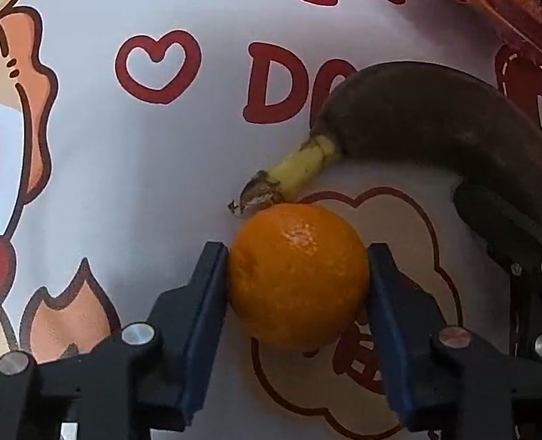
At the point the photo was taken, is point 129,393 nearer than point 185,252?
Yes

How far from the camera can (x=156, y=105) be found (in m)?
0.134

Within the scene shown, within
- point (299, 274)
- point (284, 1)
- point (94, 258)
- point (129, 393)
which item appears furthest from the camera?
point (284, 1)

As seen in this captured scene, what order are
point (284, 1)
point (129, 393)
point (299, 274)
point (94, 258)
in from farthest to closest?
point (284, 1) > point (94, 258) > point (299, 274) > point (129, 393)

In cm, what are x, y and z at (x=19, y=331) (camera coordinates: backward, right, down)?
(-11.4, -7.9, 3.8)

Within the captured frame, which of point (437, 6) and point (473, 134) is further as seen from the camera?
point (437, 6)

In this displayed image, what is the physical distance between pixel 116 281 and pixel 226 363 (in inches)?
1.65

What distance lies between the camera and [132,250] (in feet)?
0.416

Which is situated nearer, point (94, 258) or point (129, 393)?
point (129, 393)

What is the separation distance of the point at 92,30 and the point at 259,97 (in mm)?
66

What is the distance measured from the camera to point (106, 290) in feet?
0.404

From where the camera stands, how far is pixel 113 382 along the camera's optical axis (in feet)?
0.222

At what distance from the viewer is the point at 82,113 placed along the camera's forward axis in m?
0.128

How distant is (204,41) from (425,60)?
93 mm

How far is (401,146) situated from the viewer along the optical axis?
5.30 inches

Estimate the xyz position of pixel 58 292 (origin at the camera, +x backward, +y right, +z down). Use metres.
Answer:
(-0.119, -0.065, 0.025)

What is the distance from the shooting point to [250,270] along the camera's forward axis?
0.105 metres

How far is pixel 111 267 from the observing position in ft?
0.408

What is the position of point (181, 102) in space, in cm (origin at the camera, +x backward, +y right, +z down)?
(-13.6, -3.0, -3.9)

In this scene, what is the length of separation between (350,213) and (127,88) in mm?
87

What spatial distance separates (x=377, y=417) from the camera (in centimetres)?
13.7

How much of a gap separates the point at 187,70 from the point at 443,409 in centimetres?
12.6

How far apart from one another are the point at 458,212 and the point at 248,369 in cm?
9.7
